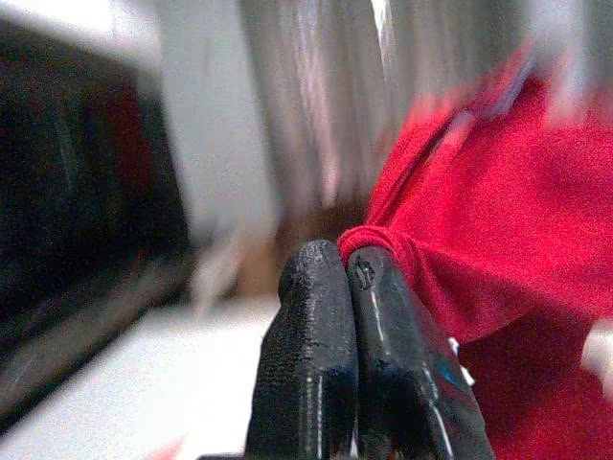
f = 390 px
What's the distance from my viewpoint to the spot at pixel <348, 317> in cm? 6.8 cm.
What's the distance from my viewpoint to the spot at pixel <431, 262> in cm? 9.1 cm.
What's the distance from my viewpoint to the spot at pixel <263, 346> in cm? 6.7 cm.
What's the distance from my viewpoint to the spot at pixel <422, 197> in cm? 12.3 cm.
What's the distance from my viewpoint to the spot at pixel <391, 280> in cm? 7.7 cm.
